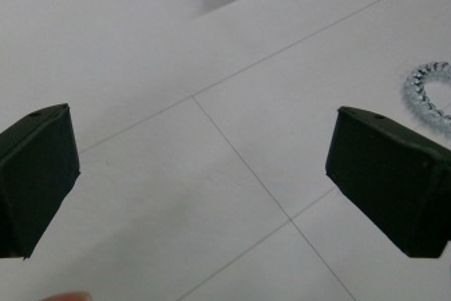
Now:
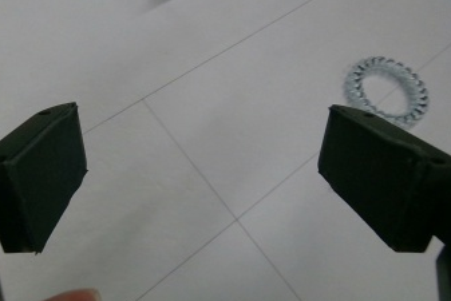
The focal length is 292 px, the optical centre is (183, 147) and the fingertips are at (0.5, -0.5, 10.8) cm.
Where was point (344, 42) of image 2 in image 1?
[401, 47]
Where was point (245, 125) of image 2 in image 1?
[297, 124]
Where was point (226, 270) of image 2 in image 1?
[279, 273]
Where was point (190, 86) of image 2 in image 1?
[240, 85]
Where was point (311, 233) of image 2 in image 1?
[373, 238]
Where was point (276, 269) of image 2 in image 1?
[333, 273]
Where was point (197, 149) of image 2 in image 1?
[247, 145]
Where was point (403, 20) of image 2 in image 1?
out of view
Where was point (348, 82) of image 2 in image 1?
[407, 87]
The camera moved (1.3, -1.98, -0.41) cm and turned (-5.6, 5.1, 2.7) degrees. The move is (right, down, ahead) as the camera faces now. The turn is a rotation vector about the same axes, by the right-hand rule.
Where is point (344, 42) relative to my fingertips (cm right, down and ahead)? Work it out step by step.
Match in image 1: (401, 47)
Lens distortion: small
Without the rotation = (401, 47) rotated by (5.6, -5.1, -2.7) degrees = (365, 12)
Shift in y = 12 - 42 = -30 px
Pixels from centre = 12 - 147 = -135 px
Depth = (focal length * move down - pixels from centre * move ahead) / shift = (292 * (-1.98) - (-135) * (-0.41)) / (-30) = (-578.16 - 55.35) / (-30) = -633.51 / (-30) = 21.1 cm
Right of the camera ~ 11.8 cm
Down from the camera ~ -7.7 cm
Offset = (right, down, depth) - fingertips = (11.8, -7.7, 21.1) - (0.5, -0.5, 10.8) = (11.3, -7.2, 10.3) cm
Between the fingers? no
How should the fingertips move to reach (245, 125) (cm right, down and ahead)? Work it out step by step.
Match in image 1: (297, 124)
Lens distortion: small
Without the rotation = (297, 124) rotated by (5.6, -5.1, -2.7) degrees = (267, 91)
Shift in y = 91 - 125 = -34 px
Pixels from centre = 91 - 147 = -56 px
Depth = (focal length * move down - pixels from centre * move ahead) / shift = (292 * (-1.98) - (-56) * (-0.41)) / (-34) = (-578.16 - 22.96) / (-34) = -601.12 / (-34) = 17.7 cm
Right of the camera = (x - centre x) * depth / focal length = (245 - 183) * 17.7 / 292 = 3.8 cm
Down from the camera = (y - centre y) * depth / focal length = (125 - 147) * 17.7 / 292 = -1.3 cm
Offset = (right, down, depth) - fingertips = (3.8, -1.3, 17.7) - (0.5, -0.5, 10.8) = (3.3, -0.8, 6.9) cm
Between the fingers? no
